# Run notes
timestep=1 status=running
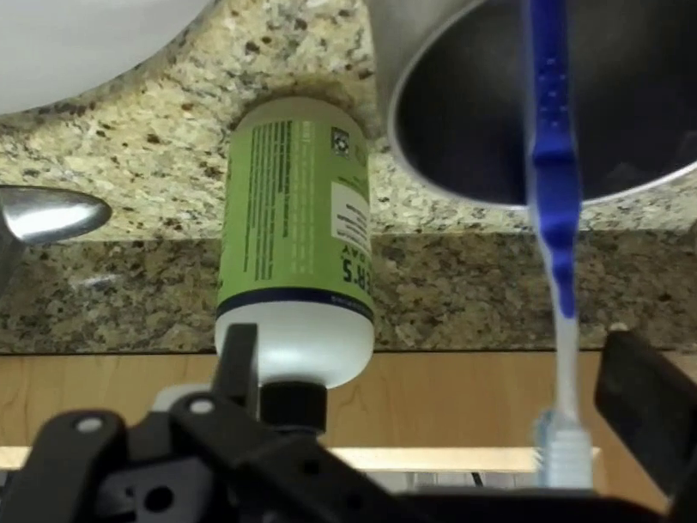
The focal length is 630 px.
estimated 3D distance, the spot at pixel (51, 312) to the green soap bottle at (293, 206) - 22.6 cm
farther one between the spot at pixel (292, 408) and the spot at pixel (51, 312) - the spot at pixel (51, 312)
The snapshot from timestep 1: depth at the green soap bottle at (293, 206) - 27.8 cm
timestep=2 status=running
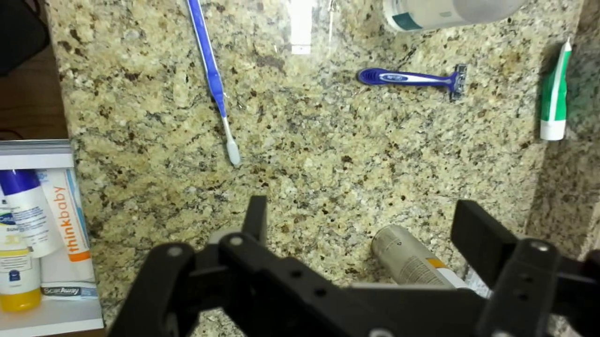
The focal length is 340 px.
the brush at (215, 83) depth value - 32.7 cm
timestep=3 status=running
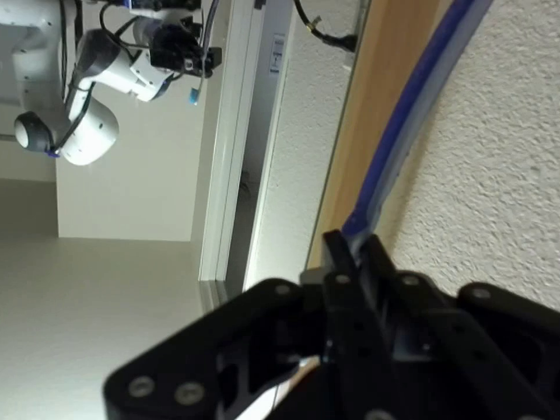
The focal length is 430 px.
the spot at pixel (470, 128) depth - 41.6 cm
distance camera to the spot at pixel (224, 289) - 232.3 cm
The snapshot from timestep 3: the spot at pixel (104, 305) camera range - 228.2 cm
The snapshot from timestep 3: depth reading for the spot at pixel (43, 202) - 325.4 cm
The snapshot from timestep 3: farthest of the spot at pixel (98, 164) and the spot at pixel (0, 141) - the spot at pixel (0, 141)
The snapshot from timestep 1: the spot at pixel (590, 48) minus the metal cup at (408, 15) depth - 4.0 cm
